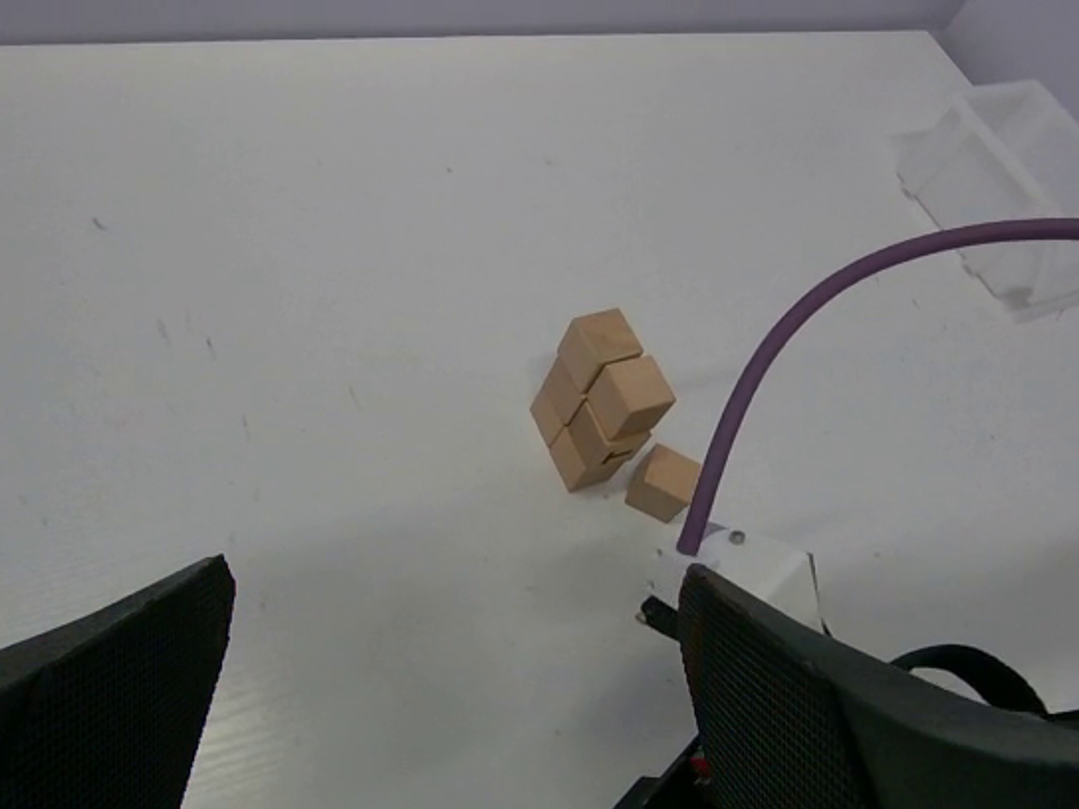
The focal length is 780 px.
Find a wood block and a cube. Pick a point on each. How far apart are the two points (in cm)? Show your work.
Wood block: pixel (599, 338), depth: about 40.6 cm
Cube: pixel (663, 484), depth: about 44.7 cm
Offset in the image plane: about 8.8 cm
Depth offset = 44.7 - 40.6 = 4.1 cm
Total distance = sqrt(offset in the image plane^2 + depth offset^2) = sqrt(8.8^2 + 4.1^2) = 9.7 cm
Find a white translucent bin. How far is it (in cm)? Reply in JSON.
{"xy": [1006, 153], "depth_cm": 60.2}
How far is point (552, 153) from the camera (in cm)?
59.3
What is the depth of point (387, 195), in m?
0.535
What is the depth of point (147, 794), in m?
0.113
